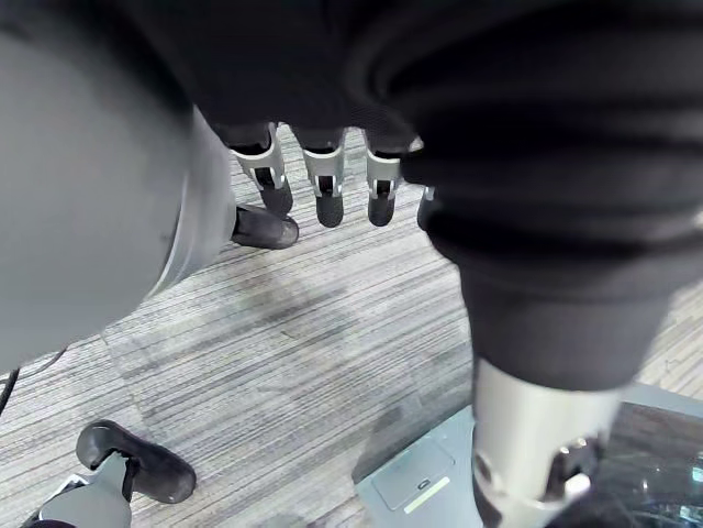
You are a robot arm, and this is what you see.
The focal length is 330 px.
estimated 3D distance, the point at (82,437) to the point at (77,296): 564 mm
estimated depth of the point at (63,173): 68 mm
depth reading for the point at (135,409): 533 mm
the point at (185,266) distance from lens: 127 mm
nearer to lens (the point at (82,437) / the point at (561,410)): the point at (561,410)
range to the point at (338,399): 660 mm
